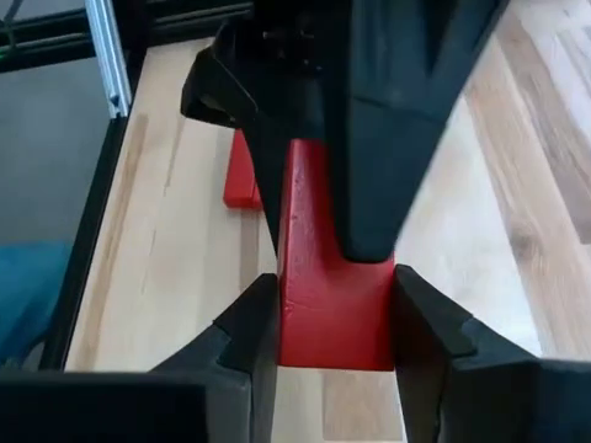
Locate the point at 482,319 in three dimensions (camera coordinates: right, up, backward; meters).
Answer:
(0.118, -0.062, -0.257)

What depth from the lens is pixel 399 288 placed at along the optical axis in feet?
0.307

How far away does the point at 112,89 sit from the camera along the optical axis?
0.406 meters

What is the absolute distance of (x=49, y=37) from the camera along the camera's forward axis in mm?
486

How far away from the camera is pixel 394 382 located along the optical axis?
84 mm

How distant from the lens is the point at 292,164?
0.106m

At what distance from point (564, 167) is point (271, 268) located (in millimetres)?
229

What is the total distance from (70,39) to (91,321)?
0.362 m

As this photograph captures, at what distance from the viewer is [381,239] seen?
92mm

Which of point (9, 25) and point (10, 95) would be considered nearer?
point (9, 25)

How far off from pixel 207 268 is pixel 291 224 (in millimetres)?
215

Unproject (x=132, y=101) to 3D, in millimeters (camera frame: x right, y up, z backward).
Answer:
(-174, 128, -420)

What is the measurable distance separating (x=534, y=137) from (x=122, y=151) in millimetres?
360

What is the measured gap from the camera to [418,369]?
0.076m

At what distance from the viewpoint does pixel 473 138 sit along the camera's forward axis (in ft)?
1.076

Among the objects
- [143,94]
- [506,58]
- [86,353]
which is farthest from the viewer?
[143,94]

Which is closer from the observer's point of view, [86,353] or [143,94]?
[86,353]

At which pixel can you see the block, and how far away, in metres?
[330,277], 0.100 metres
